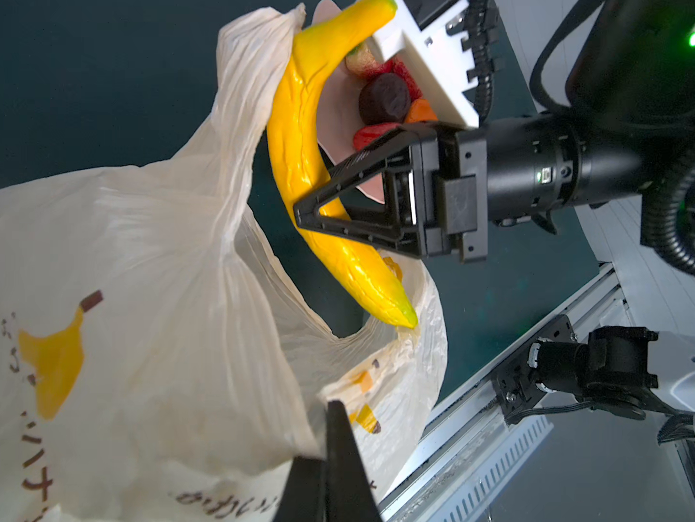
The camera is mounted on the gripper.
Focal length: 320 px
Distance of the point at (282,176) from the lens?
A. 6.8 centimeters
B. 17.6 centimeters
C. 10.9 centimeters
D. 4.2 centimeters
B
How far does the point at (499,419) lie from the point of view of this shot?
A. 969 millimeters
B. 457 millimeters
B
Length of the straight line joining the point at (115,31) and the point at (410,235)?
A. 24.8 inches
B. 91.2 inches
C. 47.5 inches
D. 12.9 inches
D
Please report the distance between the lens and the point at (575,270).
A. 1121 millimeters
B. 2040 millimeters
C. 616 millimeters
C
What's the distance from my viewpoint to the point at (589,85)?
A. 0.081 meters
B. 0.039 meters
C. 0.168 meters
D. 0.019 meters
C
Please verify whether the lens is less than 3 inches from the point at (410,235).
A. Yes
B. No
B
